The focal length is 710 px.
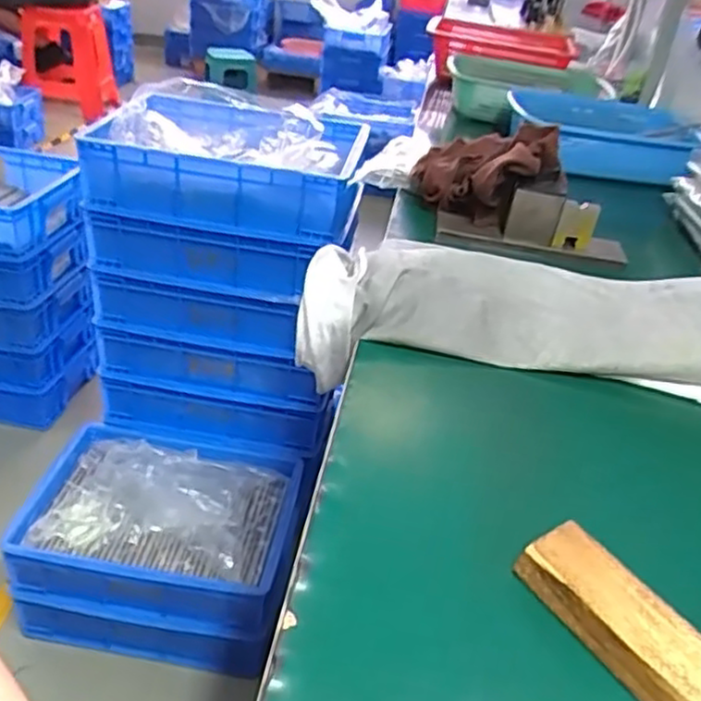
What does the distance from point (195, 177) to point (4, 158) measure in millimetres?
681

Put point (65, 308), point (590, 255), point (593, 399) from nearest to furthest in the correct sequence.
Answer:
point (593, 399) < point (590, 255) < point (65, 308)

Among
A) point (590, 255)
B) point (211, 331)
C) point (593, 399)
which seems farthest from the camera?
point (211, 331)

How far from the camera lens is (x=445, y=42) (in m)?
1.34

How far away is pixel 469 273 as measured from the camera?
0.63m

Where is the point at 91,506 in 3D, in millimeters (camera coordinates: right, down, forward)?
(-399, 240, 1091)

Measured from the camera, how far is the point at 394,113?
2740mm

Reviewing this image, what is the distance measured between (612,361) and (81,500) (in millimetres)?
855

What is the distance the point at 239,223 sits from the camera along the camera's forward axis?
3.326 feet

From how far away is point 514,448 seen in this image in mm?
577

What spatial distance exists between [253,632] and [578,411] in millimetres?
663

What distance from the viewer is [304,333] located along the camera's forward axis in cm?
58.5

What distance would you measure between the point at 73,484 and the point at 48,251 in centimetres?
49.4

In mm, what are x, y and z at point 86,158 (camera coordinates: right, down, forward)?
(-372, -271, 1000)

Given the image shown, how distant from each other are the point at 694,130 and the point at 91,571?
1.05 meters

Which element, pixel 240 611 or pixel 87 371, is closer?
pixel 240 611

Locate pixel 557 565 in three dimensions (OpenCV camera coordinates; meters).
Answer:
(0.108, 0.113, 0.372)

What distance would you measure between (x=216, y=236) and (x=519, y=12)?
6.099ft

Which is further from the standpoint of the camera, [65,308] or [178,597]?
[65,308]

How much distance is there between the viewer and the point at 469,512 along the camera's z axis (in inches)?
23.29

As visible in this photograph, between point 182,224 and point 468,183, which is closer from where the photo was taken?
point 468,183

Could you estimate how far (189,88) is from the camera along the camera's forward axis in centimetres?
113.0

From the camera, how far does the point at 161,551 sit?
105.3 centimetres
